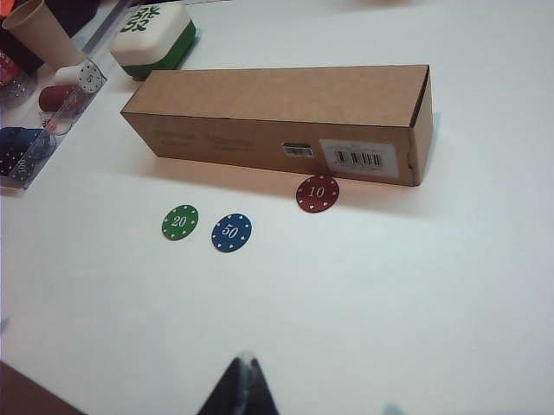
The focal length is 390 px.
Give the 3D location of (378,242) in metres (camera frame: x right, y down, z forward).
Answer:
(0.074, 0.028, 0.303)

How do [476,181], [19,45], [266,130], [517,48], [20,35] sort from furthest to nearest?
[19,45], [20,35], [517,48], [266,130], [476,181]

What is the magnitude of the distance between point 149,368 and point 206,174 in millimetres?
191

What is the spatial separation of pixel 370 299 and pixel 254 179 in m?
0.16

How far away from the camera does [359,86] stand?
30.7 centimetres

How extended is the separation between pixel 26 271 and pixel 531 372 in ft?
1.50

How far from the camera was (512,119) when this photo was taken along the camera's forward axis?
32.3 centimetres

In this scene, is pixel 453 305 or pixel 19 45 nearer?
pixel 453 305

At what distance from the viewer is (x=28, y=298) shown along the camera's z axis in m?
0.40

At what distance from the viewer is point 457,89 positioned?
360 mm

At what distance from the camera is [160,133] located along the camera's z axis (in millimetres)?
406

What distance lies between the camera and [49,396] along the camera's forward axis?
325 millimetres

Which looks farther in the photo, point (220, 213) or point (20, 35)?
point (20, 35)

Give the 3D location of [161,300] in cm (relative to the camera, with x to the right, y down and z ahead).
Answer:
(-10.4, 8.1, 34.0)

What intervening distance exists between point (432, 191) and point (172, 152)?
27.0 centimetres

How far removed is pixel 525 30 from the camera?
37.1 centimetres

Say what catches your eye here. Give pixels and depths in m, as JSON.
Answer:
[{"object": "tan paper cup", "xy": [39, 29], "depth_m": 0.612}]

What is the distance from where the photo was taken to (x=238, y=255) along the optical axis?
1.113 ft
